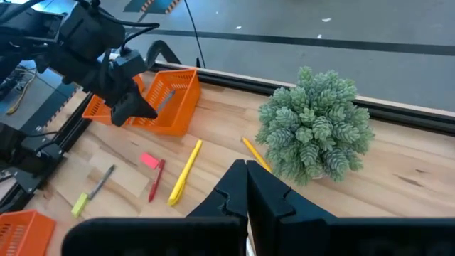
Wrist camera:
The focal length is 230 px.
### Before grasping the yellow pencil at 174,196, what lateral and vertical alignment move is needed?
Left: 104 mm, then down: 205 mm.

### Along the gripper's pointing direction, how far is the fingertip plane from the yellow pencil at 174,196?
Roughly 253 mm.

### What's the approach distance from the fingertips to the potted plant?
Roughly 140 mm.

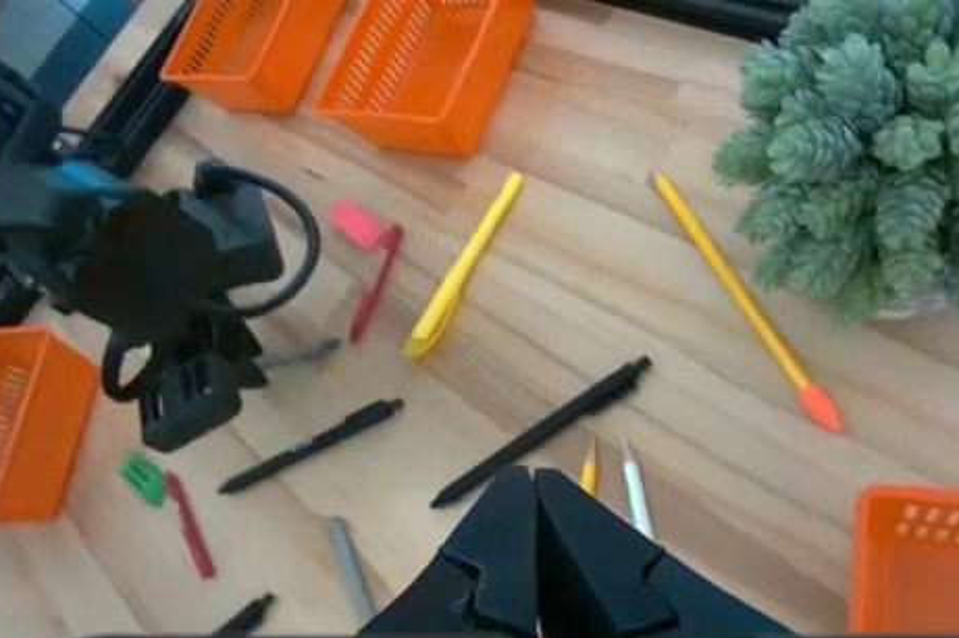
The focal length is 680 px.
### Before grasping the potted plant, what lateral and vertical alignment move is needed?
Right: 137 mm, then up: 50 mm.

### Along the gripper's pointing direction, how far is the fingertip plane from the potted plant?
Roughly 130 mm.

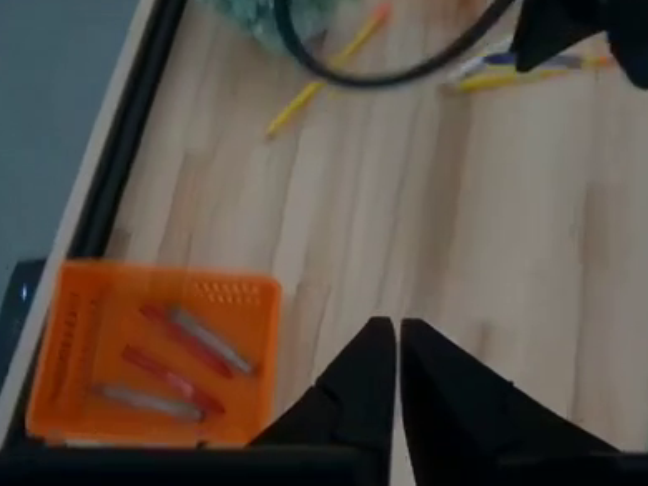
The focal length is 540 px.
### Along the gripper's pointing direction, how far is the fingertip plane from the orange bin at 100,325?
Roughly 265 mm.

